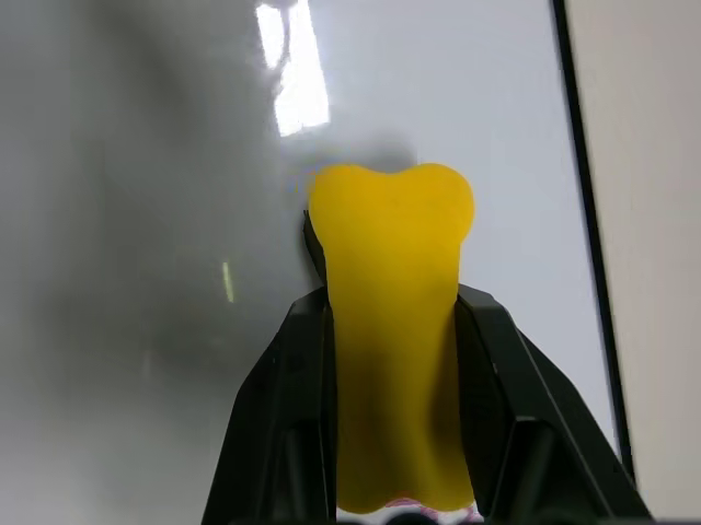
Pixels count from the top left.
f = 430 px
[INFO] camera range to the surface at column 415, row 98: 4.2 in
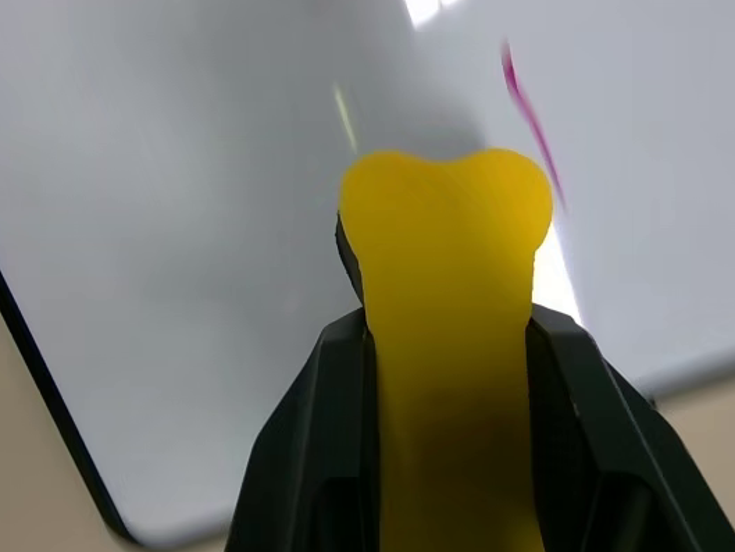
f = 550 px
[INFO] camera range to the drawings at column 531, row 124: 5.1 in
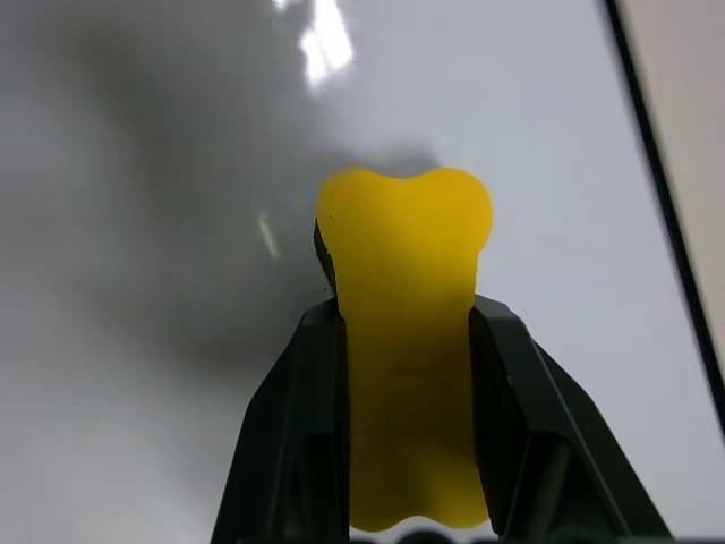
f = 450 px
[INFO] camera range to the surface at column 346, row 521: 2.7 in
